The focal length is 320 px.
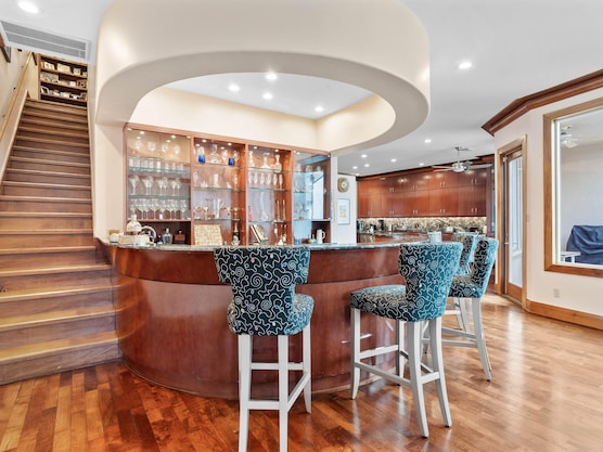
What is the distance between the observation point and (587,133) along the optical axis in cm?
427

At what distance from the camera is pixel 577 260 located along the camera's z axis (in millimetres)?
4157

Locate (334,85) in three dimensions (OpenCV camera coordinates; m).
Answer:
(0.37, -1.62, 3.68)

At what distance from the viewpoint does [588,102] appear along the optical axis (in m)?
3.77

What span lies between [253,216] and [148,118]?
5.93ft

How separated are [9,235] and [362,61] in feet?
12.8

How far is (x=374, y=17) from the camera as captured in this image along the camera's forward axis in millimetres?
2171

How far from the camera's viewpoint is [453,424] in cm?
193

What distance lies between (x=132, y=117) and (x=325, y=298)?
3.02 m

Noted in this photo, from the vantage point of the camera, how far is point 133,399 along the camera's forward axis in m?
2.16

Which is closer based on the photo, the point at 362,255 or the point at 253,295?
the point at 253,295

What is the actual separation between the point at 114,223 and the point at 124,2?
7.12 feet

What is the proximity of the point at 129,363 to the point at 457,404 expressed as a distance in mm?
2494

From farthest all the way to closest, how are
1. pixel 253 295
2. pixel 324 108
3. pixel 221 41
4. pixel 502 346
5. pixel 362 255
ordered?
pixel 324 108
pixel 502 346
pixel 362 255
pixel 221 41
pixel 253 295

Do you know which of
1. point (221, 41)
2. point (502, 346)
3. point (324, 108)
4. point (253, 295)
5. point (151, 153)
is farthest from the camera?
point (324, 108)

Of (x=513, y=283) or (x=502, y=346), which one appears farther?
(x=513, y=283)

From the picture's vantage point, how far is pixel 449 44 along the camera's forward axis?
9.32 feet

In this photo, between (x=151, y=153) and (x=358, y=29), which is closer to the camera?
(x=358, y=29)

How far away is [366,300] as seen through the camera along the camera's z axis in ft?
6.85

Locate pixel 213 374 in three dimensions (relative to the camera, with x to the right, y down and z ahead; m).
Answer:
(-0.61, 1.02, 2.20)

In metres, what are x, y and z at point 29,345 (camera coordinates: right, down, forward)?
(-2.27, 0.99, 2.64)

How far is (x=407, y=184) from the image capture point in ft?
32.9

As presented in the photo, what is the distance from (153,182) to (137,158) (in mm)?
321
